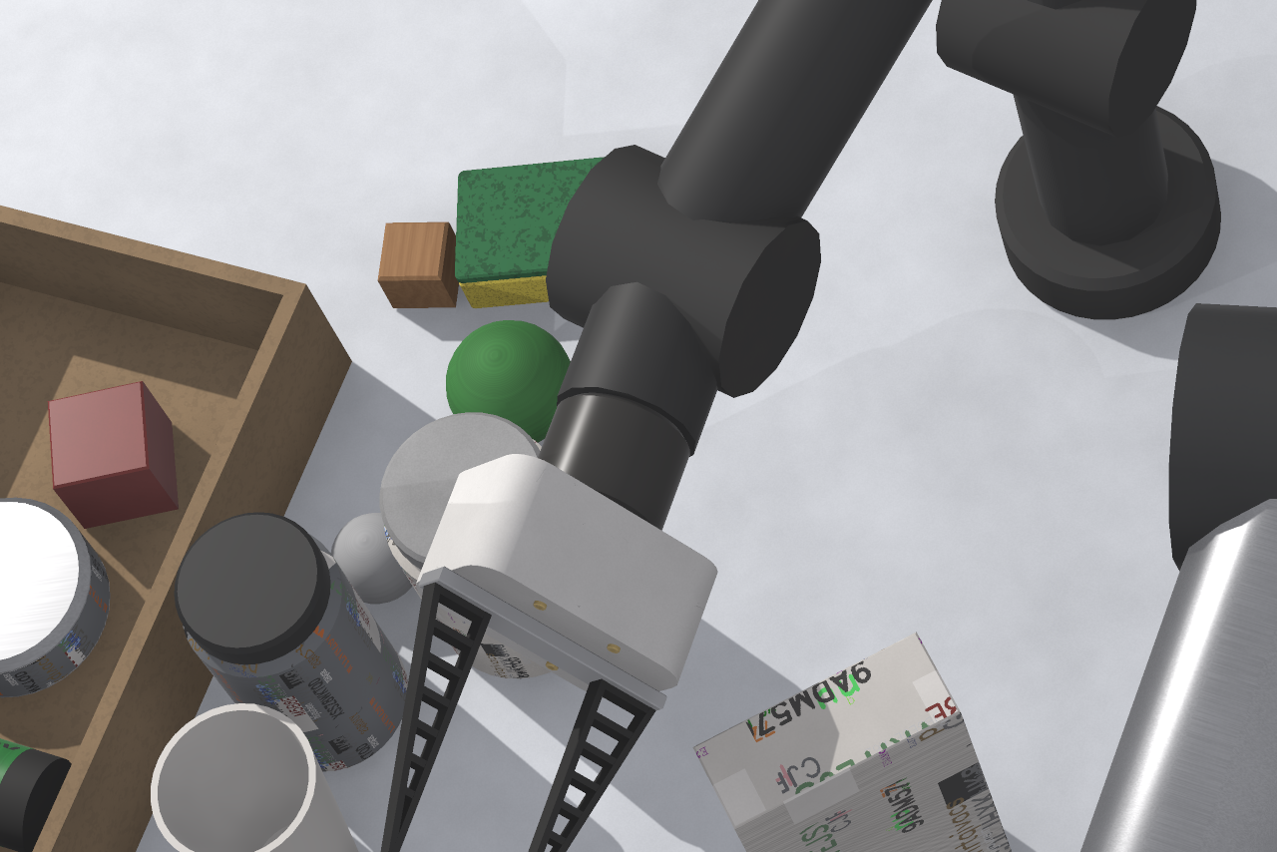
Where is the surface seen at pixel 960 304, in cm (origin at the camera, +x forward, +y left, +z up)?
(177.9, -14.2, 5.3)

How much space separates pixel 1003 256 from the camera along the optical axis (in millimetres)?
1785

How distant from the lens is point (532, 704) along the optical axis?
5.699ft

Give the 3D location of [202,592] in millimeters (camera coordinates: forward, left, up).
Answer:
(1644, 178, -68)

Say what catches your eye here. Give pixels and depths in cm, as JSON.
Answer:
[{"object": "cube", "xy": [419, 265], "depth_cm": 181.1}]

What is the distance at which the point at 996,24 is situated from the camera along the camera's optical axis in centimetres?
160.3

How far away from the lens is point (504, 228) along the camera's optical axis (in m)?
1.808

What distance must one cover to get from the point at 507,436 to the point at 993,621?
22.4cm

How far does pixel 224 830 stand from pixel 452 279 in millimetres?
283

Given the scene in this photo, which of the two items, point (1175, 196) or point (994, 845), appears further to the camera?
point (1175, 196)

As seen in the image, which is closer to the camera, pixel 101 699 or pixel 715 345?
pixel 715 345

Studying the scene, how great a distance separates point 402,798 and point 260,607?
8.37 inches

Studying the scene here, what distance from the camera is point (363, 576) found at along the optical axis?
5.720 ft

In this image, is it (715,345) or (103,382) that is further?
(103,382)

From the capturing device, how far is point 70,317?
187.0cm

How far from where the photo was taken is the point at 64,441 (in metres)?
1.789

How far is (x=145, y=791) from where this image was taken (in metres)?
1.740

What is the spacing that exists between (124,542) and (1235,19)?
55.1 cm
